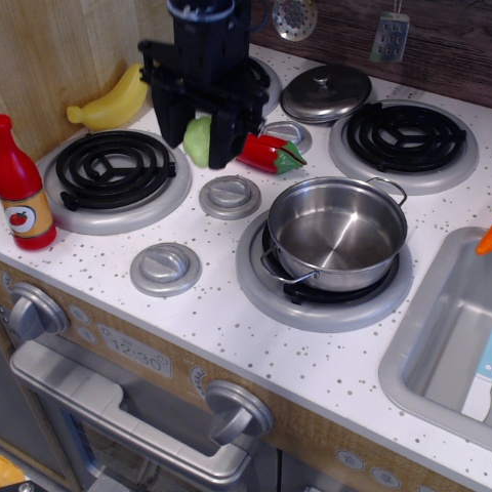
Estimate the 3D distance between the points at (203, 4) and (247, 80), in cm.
5.8
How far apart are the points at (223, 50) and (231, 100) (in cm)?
3.1
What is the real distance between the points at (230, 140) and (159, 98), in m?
0.06
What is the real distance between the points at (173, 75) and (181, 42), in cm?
4.3
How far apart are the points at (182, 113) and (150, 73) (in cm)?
3.7
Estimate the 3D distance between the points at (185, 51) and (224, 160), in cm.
7.7
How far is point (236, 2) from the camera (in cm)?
38.0
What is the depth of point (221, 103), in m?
0.41
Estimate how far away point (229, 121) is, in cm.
39.9
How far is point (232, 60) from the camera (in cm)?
40.5
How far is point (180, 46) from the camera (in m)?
0.39
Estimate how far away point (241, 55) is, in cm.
41.2
